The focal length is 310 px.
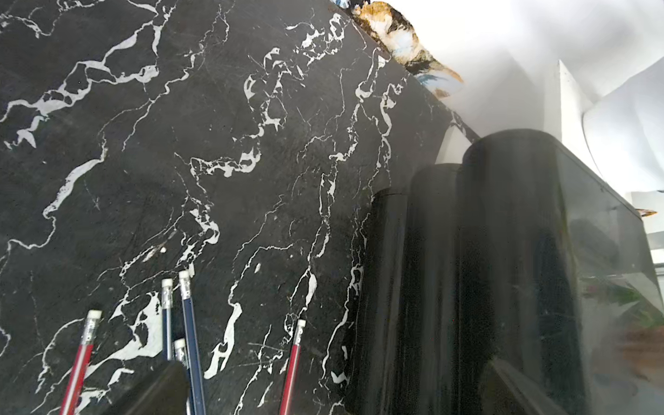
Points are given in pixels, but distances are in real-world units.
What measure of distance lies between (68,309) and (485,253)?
26.6cm

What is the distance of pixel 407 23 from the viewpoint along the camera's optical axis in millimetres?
448

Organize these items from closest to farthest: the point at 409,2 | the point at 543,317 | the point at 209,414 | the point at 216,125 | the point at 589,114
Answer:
the point at 543,317
the point at 209,414
the point at 216,125
the point at 589,114
the point at 409,2

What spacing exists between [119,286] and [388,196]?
229 mm

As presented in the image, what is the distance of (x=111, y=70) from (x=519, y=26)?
46.9 centimetres

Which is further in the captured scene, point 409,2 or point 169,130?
point 409,2

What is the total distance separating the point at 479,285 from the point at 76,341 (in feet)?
0.833

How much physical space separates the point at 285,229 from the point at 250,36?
19.7 cm

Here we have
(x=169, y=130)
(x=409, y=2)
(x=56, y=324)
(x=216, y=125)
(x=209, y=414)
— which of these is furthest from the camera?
(x=409, y=2)

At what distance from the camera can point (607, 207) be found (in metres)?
0.227

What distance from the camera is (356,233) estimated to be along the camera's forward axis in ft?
1.103

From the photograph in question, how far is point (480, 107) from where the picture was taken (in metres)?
0.514

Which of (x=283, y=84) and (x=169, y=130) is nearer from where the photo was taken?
(x=169, y=130)

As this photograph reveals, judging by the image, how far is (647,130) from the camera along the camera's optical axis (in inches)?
10.74

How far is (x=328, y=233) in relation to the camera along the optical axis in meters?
0.317

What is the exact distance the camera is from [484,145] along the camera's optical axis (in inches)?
8.74

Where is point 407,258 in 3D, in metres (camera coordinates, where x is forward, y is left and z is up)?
(0.255, -0.062, -0.039)

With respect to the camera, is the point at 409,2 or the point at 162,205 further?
the point at 409,2

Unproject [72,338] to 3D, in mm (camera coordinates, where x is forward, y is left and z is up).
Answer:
(199, 162, -77)

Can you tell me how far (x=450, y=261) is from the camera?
22.4cm

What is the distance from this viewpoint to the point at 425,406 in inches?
7.68

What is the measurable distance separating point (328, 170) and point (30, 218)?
0.237m

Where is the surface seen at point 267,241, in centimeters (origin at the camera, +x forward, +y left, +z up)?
(28.2, 5.8, -2.8)
